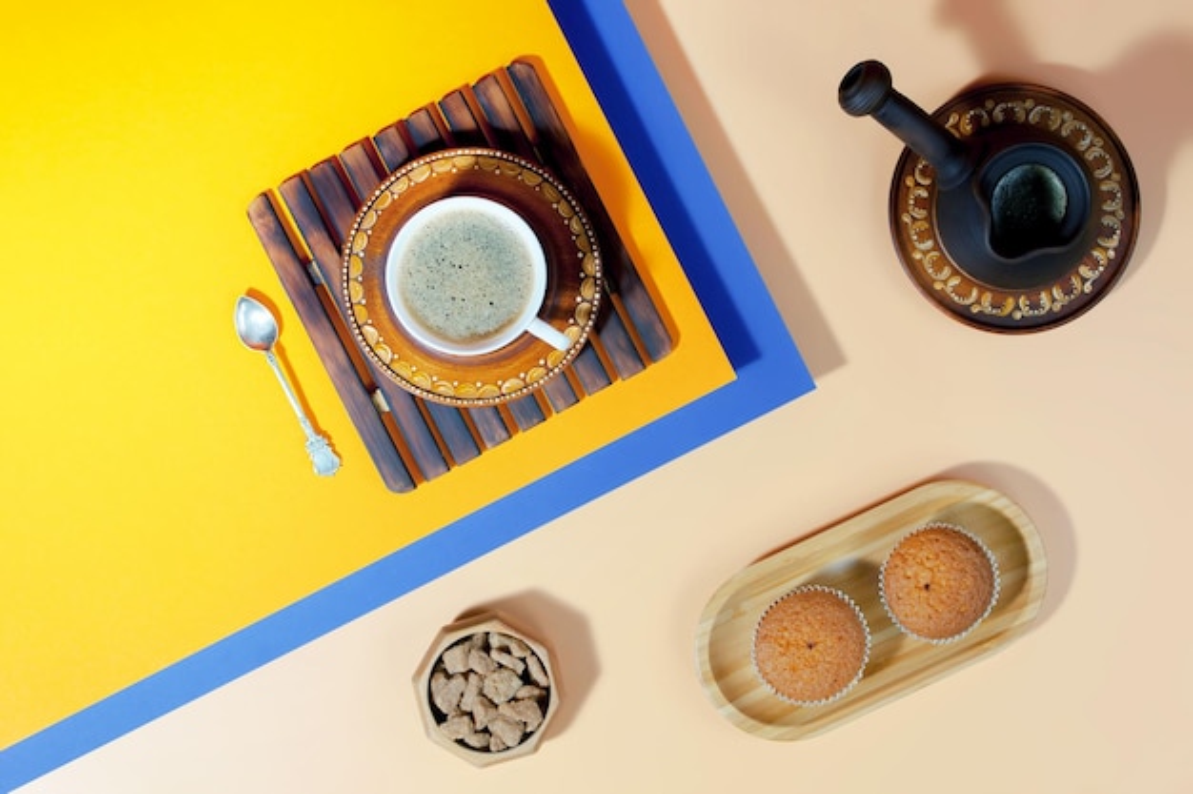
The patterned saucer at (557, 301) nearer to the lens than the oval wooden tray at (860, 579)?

Yes

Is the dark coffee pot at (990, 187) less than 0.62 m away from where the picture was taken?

No

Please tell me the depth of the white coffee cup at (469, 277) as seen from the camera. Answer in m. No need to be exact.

0.79

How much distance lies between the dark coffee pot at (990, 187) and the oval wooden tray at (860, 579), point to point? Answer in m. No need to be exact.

0.25

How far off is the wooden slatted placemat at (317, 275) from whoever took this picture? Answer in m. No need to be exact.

0.84

